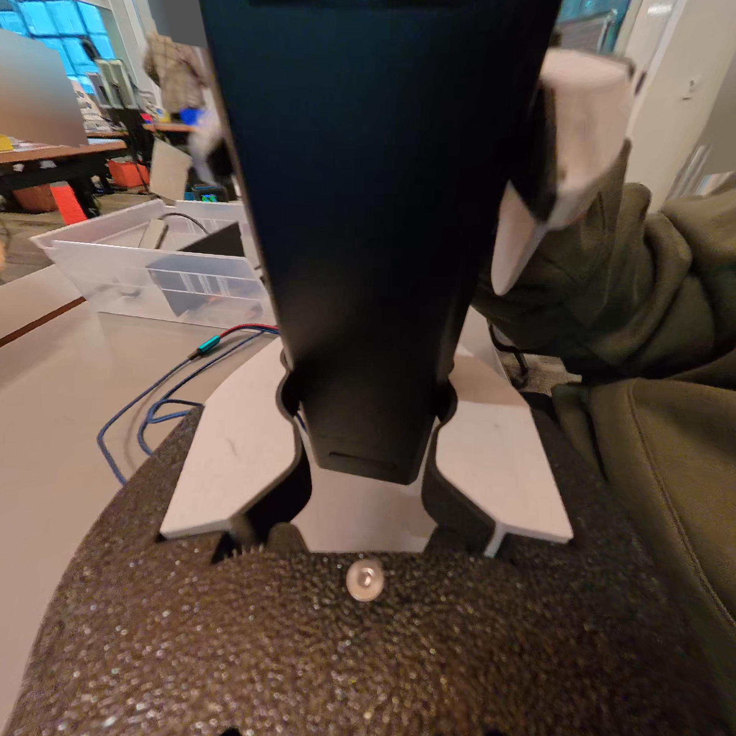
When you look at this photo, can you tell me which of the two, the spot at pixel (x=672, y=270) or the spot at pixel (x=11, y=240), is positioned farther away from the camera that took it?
That would be the spot at pixel (x=11, y=240).
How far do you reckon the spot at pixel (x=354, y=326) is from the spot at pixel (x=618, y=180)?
Estimated: 8.6 in.
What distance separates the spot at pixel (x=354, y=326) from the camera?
About 3.1 in.
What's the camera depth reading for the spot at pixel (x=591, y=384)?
I'd estimate 12.0 in.
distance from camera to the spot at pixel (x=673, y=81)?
Close to 103.3 in.
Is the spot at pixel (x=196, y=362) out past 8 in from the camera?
Yes
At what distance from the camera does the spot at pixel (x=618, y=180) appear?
It's 7.5 in away.
